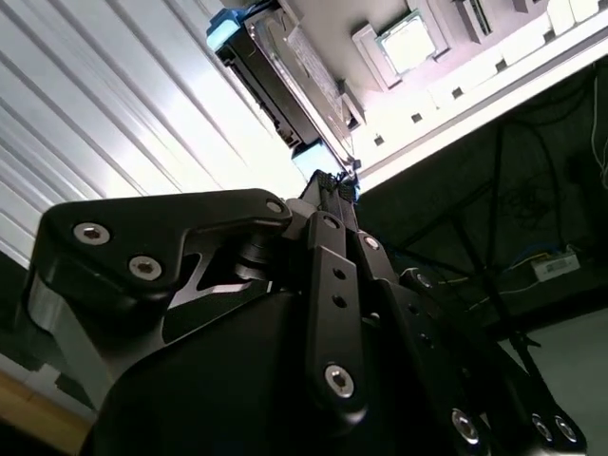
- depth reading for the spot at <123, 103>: 0.35 metres
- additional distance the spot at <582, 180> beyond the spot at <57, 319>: 1.15 metres
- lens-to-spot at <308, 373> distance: 0.06 metres
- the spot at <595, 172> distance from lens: 1.20 metres
